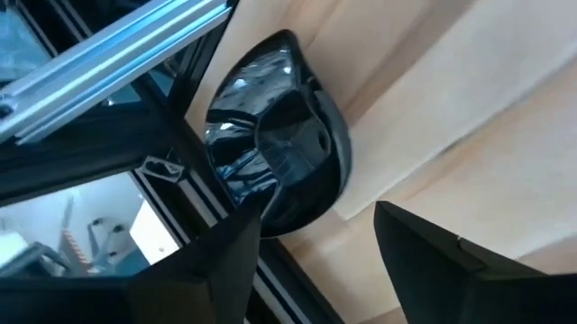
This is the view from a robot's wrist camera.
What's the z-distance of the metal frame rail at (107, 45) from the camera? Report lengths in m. Roughly 0.147 meters.
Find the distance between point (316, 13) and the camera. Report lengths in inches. Its depth is about 5.5 inches.
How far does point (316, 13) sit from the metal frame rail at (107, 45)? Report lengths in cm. It comes to 10.6 centimeters.
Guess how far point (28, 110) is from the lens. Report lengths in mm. Somewhere near 138 millimeters.
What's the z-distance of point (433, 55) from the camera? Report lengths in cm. Approximately 11.8 centimeters.
